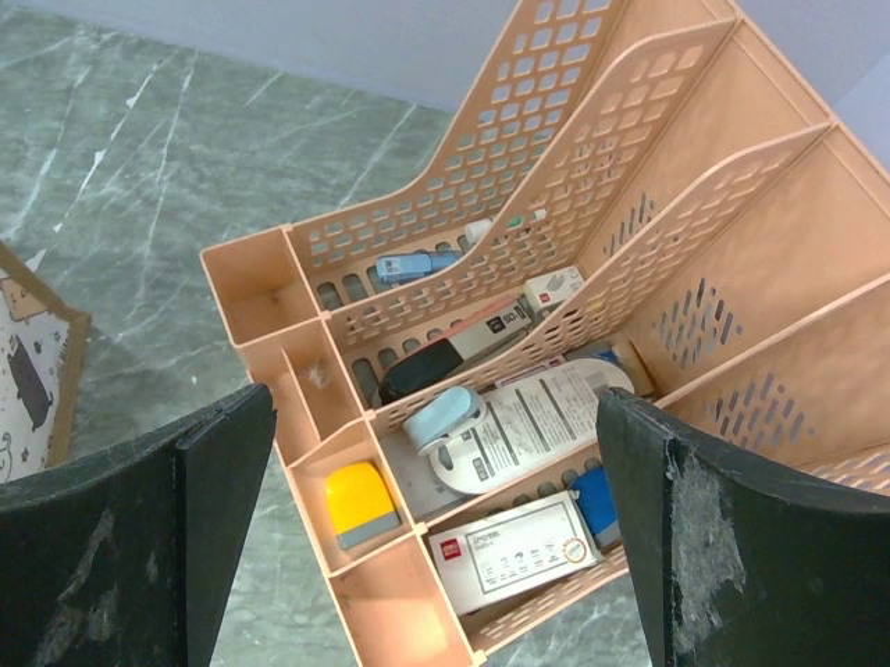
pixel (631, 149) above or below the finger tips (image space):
above
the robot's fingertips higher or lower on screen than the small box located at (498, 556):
higher
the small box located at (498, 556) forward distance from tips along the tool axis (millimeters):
39
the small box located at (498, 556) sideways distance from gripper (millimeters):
33 to the right
